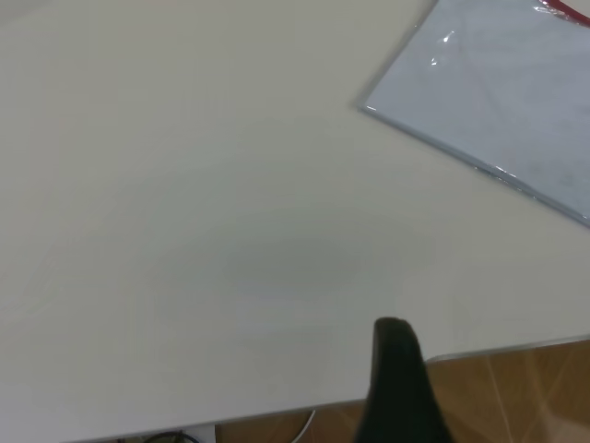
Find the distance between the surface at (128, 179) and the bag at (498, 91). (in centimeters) 37.3 cm
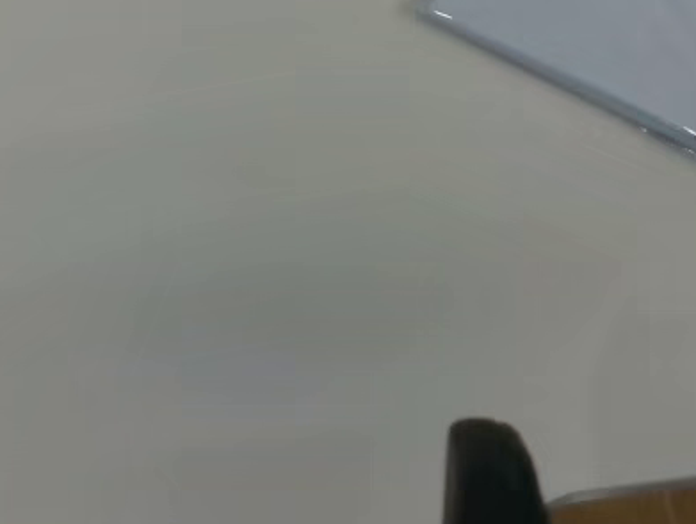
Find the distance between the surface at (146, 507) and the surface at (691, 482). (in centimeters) 22.8 cm
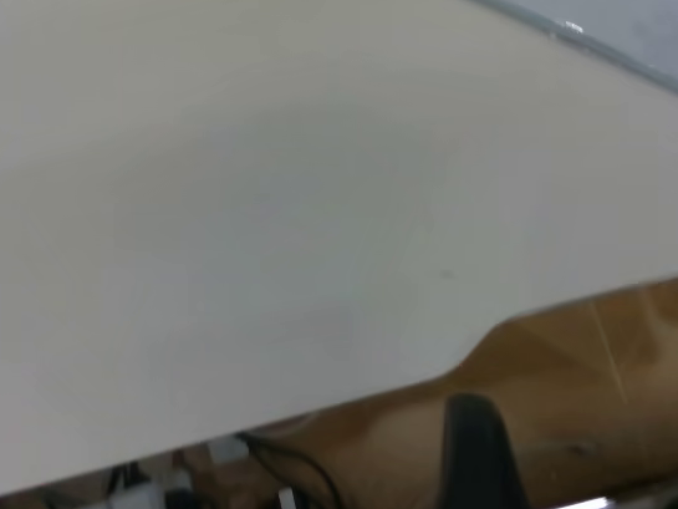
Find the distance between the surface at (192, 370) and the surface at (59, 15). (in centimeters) 25.3 cm
